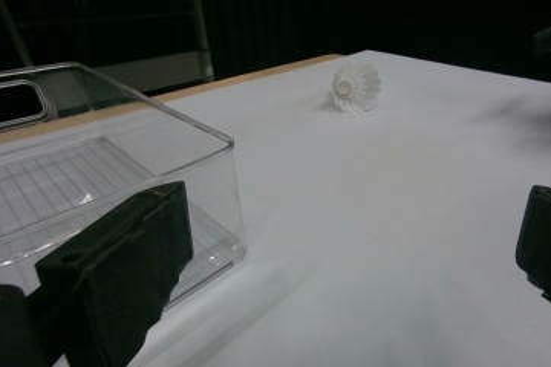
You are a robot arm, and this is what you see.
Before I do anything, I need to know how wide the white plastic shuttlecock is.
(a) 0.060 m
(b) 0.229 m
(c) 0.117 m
(a) 0.060 m
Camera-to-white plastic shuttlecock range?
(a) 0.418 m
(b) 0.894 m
(a) 0.418 m
